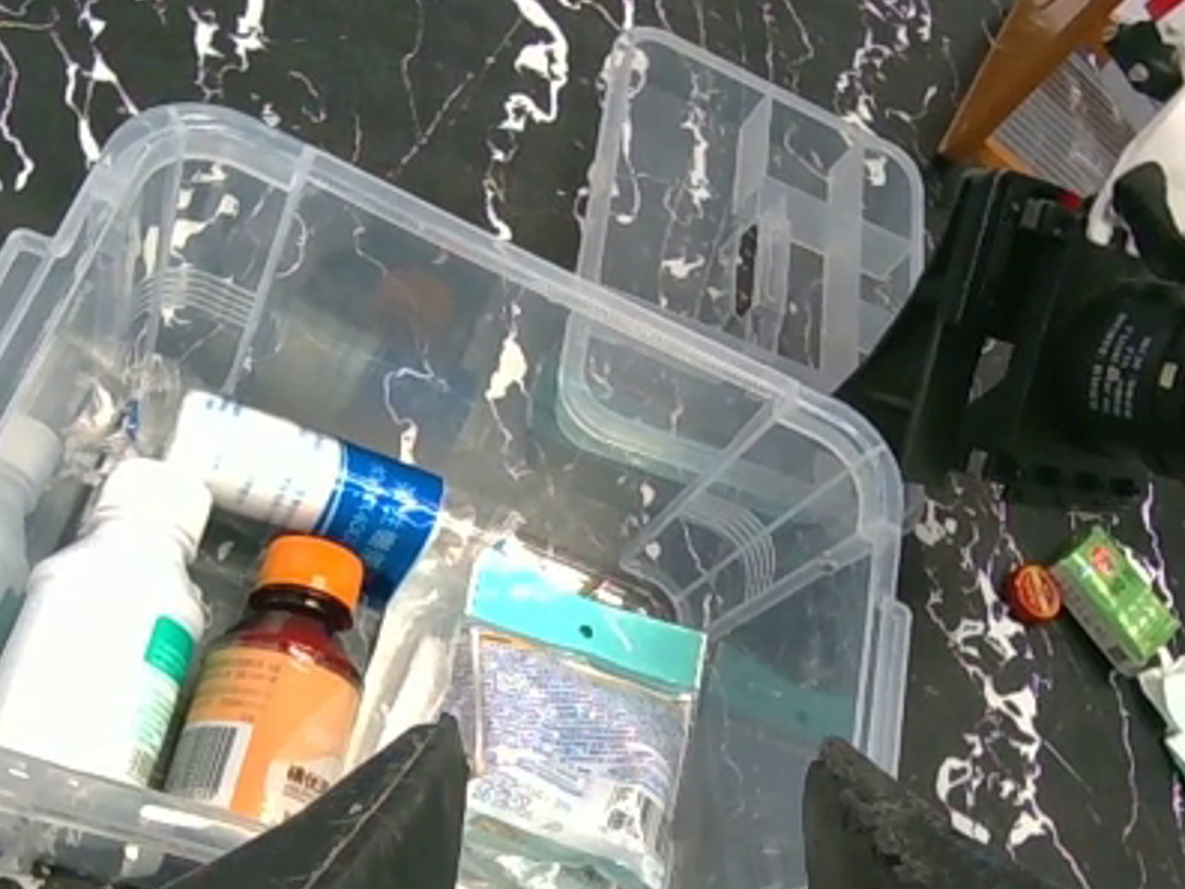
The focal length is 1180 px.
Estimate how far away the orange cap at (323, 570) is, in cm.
33.2
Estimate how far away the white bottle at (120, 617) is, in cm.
28.8
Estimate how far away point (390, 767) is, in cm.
12.5
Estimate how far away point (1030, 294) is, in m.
0.364
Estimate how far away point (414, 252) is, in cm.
29.0
